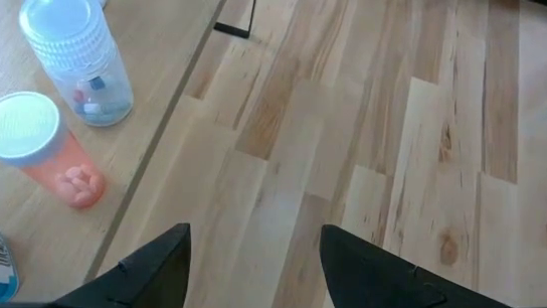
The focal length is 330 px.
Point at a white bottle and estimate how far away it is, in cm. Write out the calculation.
Position in the image: (63, 25)
Opposite edges: (46, 71), (115, 44)
Span in pixels = √((115 − 46)² + (71 − 44)²) = 74 px
Actual span ≈ 3.2 cm
Depth = focal length × actual span / span in pixels = 330 × 3.2 / 74 = 14.3 cm
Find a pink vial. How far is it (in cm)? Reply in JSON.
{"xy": [25, 136], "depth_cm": 11.1}
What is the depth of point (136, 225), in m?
0.310
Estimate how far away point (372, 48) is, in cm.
40.9
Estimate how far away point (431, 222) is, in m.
0.331
